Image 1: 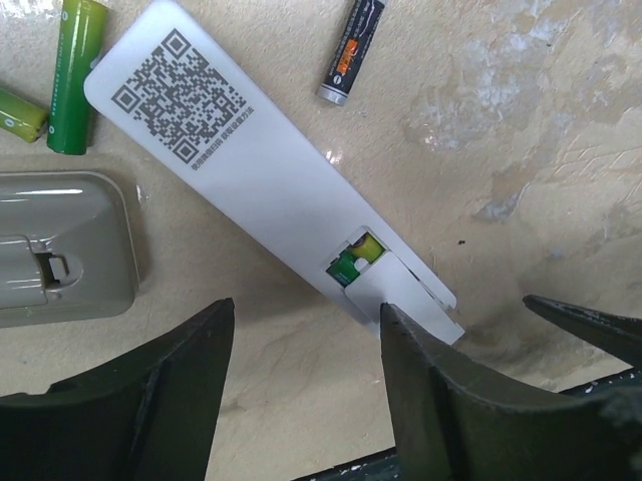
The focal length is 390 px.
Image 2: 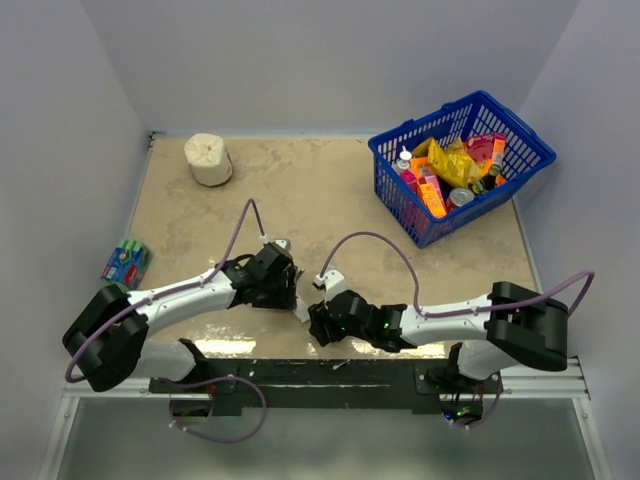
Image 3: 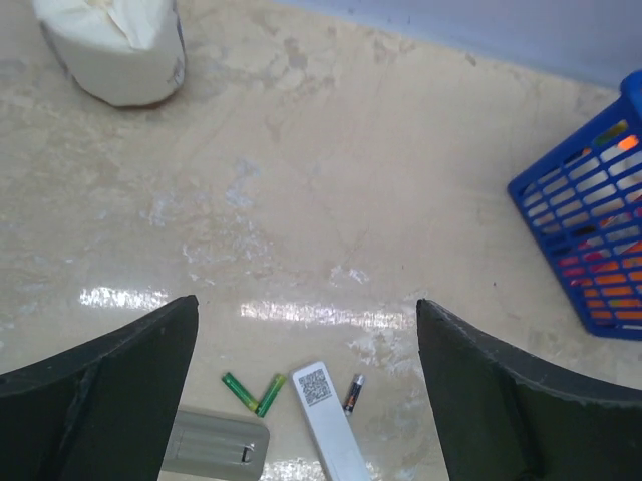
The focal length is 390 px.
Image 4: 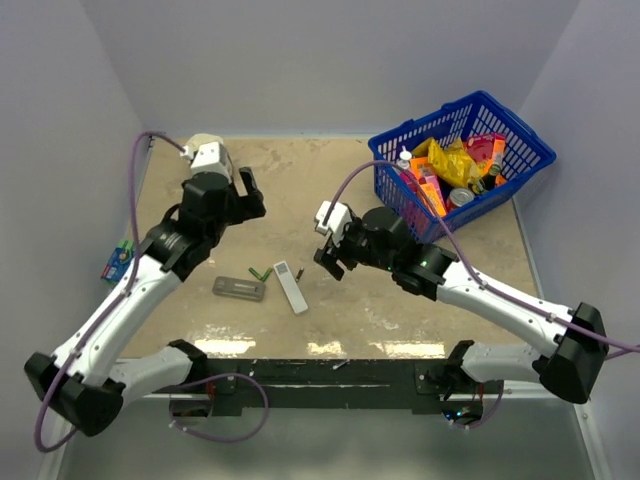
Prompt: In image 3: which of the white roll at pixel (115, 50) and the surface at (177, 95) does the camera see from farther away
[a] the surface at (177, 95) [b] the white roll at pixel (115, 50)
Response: a

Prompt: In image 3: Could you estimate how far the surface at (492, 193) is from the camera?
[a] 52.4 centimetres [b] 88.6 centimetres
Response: a

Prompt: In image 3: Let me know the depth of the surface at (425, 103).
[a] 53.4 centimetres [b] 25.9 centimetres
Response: a

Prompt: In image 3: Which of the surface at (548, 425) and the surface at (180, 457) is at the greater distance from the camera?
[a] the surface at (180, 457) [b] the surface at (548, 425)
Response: a

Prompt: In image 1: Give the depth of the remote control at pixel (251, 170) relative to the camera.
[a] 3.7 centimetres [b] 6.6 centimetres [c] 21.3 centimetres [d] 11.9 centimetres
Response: d

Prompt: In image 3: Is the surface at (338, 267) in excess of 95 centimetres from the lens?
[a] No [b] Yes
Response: a

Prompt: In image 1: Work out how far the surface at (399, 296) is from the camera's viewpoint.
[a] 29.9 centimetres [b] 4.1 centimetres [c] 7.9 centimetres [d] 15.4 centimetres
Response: d

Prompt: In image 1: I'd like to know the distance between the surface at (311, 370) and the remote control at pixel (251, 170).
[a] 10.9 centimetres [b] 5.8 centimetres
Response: a

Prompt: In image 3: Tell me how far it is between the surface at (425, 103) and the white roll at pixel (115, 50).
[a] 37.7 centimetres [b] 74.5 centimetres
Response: a

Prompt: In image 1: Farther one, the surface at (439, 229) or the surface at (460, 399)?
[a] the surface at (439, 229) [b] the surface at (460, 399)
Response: a

